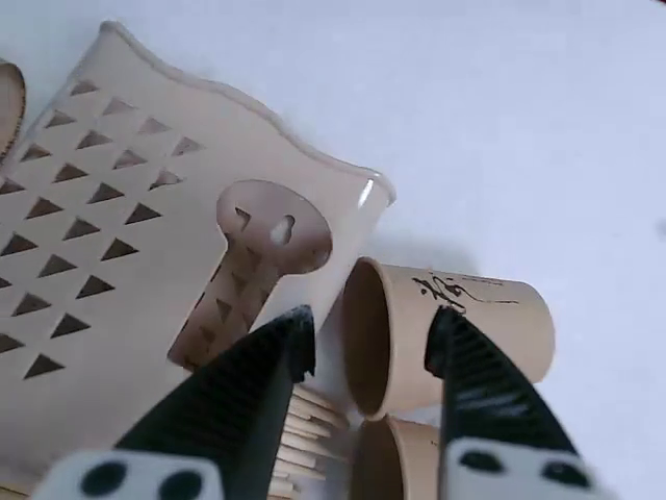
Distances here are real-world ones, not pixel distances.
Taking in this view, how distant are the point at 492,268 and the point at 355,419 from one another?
0.117 meters

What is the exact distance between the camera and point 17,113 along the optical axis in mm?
246

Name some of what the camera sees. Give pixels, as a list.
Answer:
- basket (135,240)

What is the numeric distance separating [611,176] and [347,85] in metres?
0.175

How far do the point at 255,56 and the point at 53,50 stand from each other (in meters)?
0.113

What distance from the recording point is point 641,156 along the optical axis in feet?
0.989

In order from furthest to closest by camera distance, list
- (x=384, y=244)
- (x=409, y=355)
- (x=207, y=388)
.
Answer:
1. (x=384, y=244)
2. (x=409, y=355)
3. (x=207, y=388)

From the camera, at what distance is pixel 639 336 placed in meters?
0.282

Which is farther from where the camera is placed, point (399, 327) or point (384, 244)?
point (384, 244)

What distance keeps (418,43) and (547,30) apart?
0.089m

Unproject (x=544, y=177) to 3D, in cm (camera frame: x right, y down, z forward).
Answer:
(12.4, -4.5, 29.1)

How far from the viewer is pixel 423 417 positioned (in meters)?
0.259

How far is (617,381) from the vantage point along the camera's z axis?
0.277 m

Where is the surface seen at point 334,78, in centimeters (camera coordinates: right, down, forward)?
(-0.5, -10.4, 28.4)

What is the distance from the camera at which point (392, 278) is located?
0.209 m

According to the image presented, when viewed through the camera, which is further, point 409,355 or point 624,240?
point 624,240

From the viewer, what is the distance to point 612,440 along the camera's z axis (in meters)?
0.272

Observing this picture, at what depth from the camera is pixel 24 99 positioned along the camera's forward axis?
252 mm
